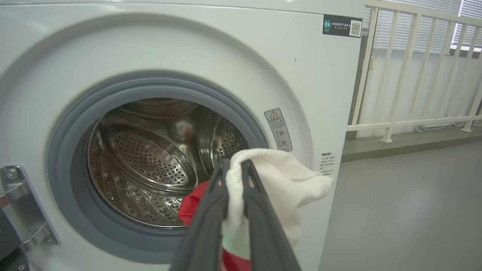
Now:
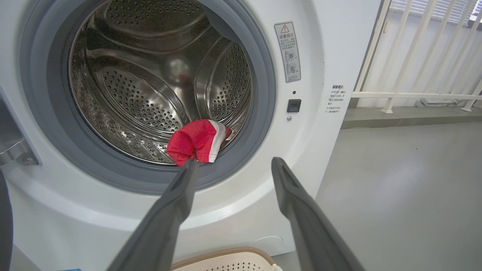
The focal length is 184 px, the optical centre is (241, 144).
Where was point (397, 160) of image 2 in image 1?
[405, 192]
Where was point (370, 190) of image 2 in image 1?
[381, 229]
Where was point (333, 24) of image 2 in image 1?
[314, 107]
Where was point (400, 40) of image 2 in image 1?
[387, 75]
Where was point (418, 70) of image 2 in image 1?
[410, 98]
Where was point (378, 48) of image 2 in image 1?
[367, 83]
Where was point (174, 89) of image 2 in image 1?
[180, 146]
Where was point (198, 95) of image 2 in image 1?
[201, 150]
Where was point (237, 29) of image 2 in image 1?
[232, 120]
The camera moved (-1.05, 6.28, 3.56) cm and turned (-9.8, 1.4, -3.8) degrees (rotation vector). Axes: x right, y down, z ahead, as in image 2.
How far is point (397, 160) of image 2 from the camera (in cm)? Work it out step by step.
Match in image 1: (405, 192)
Lens distortion: too large to triangulate
Depth by eye ≈ 104.5 cm
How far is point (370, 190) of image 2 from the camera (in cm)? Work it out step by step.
Match in image 1: (381, 229)
Lens distortion: too large to triangulate
Depth by eye ≈ 82.8 cm
